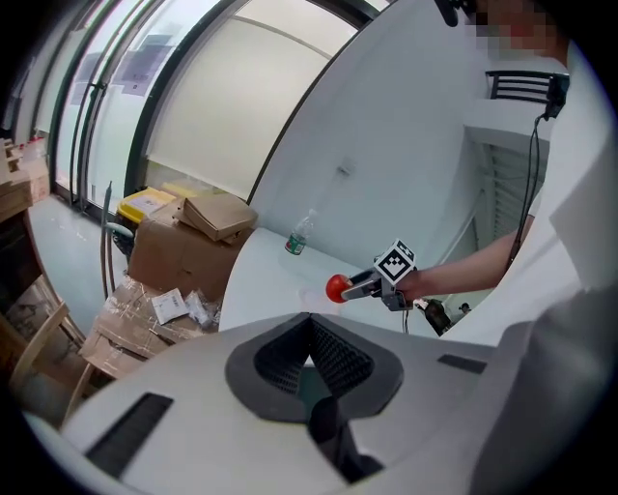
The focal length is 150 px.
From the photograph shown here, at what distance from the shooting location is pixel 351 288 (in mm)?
350

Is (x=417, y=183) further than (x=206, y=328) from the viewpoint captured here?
Yes

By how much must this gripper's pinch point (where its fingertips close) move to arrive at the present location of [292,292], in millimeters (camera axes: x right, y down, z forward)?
(-60, 90, 324)

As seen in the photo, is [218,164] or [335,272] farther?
[218,164]

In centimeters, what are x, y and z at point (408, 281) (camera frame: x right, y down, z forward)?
(22.8, 8.2, 29.0)

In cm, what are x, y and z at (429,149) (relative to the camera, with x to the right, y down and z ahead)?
(88.4, -71.2, 77.4)

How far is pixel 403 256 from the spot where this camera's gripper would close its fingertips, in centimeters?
25.6

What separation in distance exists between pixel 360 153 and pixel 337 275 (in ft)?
2.321

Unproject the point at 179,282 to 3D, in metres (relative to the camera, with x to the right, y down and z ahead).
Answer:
(-0.490, 0.139, 0.434)

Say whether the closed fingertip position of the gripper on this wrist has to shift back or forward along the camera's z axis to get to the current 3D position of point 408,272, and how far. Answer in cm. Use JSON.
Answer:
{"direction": "forward", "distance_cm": 18.5}

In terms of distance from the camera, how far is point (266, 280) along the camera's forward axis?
0.420 meters

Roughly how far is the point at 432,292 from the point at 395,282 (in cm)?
10.4

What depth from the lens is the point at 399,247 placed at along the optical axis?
0.934ft

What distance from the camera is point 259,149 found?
0.810m

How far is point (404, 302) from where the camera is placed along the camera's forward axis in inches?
11.86

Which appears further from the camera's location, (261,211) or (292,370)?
(261,211)

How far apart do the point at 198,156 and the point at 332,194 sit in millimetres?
924

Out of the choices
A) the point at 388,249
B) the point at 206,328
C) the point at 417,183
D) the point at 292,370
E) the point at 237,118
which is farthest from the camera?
the point at 417,183

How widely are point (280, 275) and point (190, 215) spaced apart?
391mm

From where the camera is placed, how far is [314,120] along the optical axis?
22.54 inches

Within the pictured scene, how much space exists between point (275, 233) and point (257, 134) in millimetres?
657

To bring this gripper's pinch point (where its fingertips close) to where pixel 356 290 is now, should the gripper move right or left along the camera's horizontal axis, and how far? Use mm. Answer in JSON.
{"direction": "right", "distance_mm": 111}

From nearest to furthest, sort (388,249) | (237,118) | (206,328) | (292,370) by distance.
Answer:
(292,370) < (388,249) < (206,328) < (237,118)

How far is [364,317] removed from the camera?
50.5 centimetres

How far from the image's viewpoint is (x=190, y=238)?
449mm

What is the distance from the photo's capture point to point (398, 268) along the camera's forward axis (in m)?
0.281

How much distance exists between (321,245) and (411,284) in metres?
0.664
